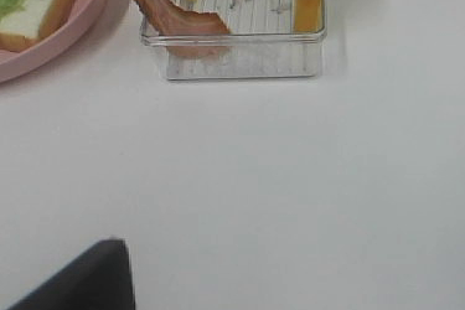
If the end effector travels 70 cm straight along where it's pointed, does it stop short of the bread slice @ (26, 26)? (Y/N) N
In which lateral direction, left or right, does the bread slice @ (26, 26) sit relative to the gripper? left
